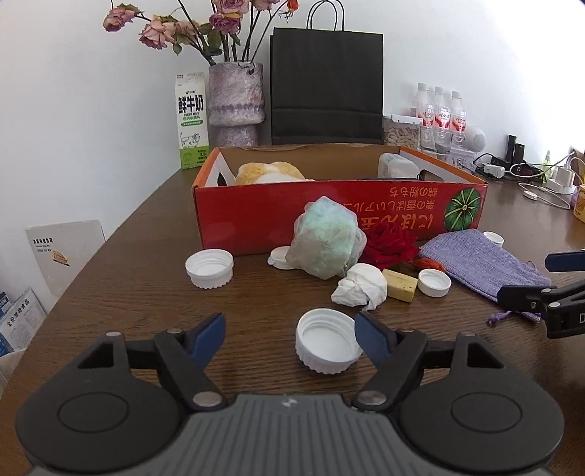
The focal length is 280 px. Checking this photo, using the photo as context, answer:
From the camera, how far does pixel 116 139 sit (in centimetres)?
65.9

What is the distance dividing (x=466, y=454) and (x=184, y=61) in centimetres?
81.3

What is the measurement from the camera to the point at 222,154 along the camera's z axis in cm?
43.1

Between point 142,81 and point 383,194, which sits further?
point 142,81

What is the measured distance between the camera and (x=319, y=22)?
0.562m

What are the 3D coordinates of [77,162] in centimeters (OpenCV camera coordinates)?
(-67.2, -24.2, 66.8)

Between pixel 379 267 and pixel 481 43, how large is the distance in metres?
0.910

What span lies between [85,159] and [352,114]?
776 millimetres

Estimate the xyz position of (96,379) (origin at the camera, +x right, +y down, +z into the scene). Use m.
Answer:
(-0.052, 0.037, 0.054)

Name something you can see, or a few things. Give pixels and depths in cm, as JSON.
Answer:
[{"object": "crumpled tissue", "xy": [362, 286], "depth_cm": 19.2}, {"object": "milk carton", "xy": [191, 120], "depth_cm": 57.9}, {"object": "red cardboard box", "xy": [255, 214], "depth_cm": 24.7}, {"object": "plush toy", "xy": [270, 173], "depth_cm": 33.3}, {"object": "black paper bag", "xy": [327, 86], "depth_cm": 56.1}]

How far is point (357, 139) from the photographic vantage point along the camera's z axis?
0.613m

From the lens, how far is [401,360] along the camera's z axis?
7.4 centimetres

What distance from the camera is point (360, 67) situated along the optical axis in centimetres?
53.9

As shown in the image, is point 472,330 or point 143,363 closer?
point 143,363

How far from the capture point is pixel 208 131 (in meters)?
0.613

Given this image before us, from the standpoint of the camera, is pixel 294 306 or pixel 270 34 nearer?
pixel 294 306

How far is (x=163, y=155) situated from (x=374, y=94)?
0.568 m

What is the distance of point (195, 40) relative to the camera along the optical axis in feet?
1.540
